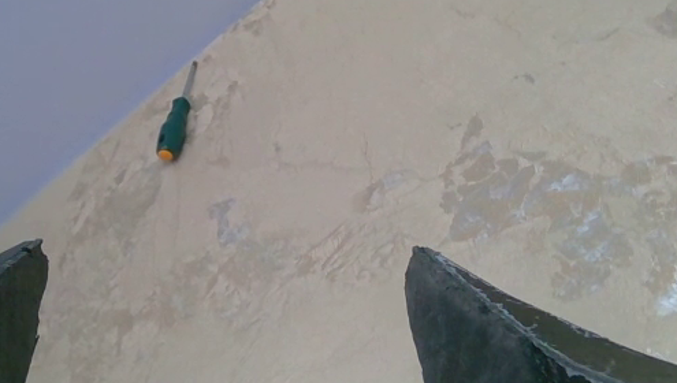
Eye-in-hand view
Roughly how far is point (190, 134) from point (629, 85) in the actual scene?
42.5 cm
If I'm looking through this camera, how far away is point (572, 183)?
44.6 cm
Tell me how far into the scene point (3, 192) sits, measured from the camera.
70.8 cm
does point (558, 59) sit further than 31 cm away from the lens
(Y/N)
Y
